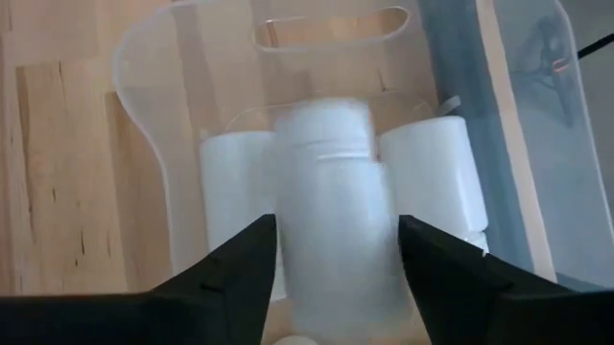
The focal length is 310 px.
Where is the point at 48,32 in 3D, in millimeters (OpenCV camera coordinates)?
(-143, -77, 167)

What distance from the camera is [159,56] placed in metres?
0.17

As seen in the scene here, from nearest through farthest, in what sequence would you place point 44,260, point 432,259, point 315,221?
point 432,259 < point 315,221 < point 44,260

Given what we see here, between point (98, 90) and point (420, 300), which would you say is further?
point (98, 90)

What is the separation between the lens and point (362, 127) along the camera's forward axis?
11.1 centimetres

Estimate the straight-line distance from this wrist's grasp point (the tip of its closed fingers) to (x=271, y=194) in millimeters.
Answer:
30

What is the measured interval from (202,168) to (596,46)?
112.0cm

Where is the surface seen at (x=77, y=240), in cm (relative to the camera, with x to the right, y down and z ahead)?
(-12.2, 3.4, 15.9)

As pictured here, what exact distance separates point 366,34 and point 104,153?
155mm

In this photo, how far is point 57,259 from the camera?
0.519 ft

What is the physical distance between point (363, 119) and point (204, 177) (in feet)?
0.23

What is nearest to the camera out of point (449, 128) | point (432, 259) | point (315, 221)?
point (432, 259)

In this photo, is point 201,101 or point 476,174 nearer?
point 476,174

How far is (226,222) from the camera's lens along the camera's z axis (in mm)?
119

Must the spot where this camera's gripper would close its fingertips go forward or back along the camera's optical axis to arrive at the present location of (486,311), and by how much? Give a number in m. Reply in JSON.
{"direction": "back", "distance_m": 0.048}

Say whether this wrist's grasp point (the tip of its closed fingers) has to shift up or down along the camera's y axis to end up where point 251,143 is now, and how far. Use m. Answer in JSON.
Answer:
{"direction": "up", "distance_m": 0.031}

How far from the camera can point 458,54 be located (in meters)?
0.17

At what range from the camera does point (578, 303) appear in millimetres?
42

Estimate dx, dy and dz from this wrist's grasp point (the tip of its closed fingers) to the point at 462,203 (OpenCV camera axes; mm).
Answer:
(47, -7, 11)

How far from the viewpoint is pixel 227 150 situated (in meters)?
0.12

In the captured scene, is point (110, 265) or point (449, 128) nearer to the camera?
point (449, 128)

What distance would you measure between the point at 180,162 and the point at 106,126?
1.74 inches

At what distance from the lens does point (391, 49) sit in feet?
0.57

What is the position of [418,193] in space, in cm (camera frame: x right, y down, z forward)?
(4.3, 0.8, 12.7)

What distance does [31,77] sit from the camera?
16.4cm

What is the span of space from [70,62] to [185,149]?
3.09 inches

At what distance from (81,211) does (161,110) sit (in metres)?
0.07
